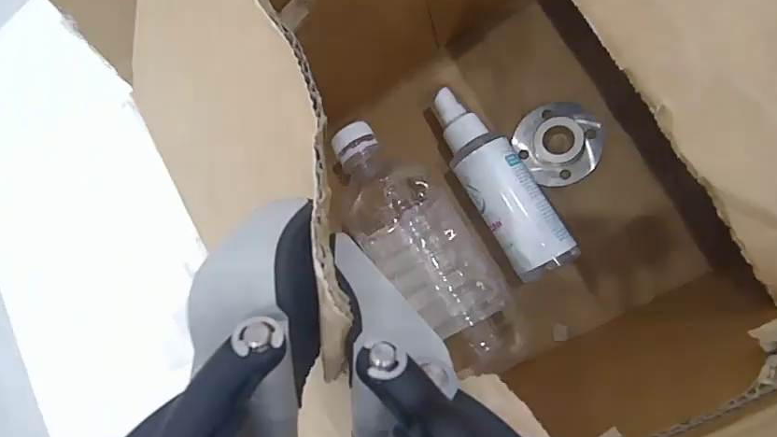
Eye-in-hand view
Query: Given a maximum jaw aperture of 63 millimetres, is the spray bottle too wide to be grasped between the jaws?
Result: nope
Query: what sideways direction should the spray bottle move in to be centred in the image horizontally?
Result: left
